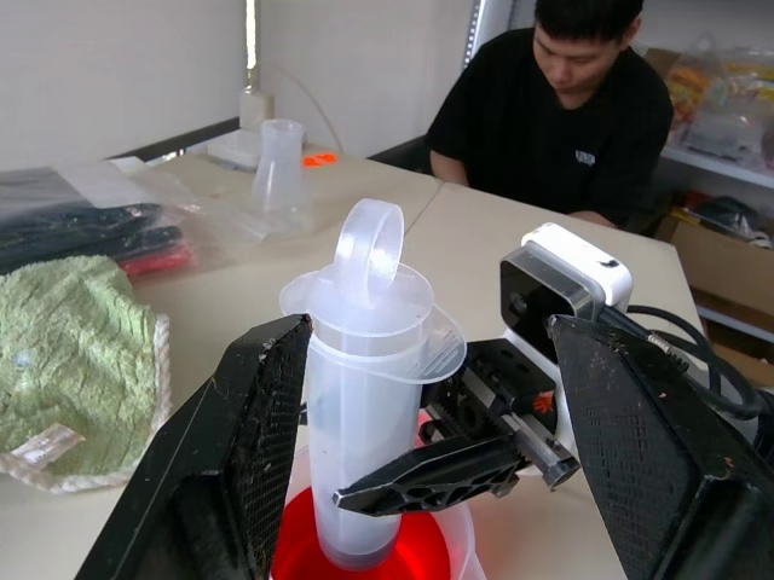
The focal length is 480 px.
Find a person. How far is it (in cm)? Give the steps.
Pixel: (570, 109)
Endpoints: (465, 69), (670, 125)
Apparent size = sqrt((670 - 465)**2 + (125 - 69)**2) = 213 px
True size ~ 43.2 cm
Distance = focal length * true size / apparent size = 480 * 43.2 / 213 = 97.4 cm
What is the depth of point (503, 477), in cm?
18.8
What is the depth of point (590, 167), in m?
0.996
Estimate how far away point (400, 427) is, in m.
0.160
